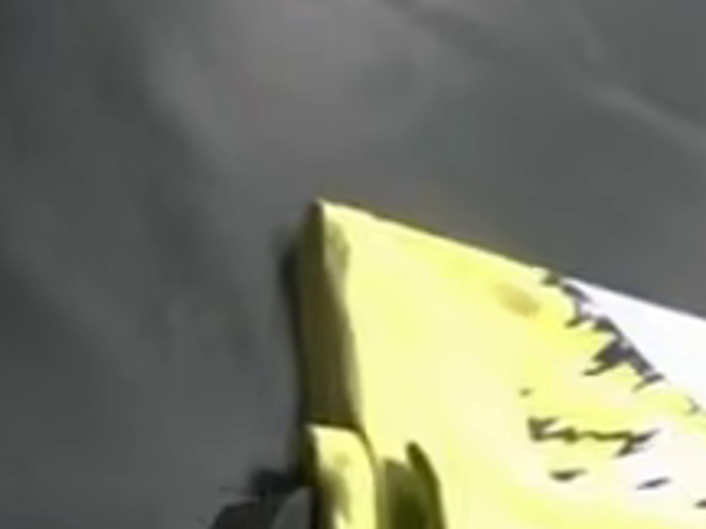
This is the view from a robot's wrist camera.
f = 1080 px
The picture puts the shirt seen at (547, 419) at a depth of 29.3 centimetres.
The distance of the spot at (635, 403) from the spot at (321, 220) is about 10.8 centimetres.
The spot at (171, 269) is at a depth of 27.0 centimetres.
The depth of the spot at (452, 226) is 33.1 centimetres.
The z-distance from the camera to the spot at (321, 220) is 29.8 centimetres.
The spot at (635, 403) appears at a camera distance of 31.5 centimetres.
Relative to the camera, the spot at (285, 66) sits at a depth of 34.1 centimetres.
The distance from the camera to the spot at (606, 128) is 41.4 centimetres.
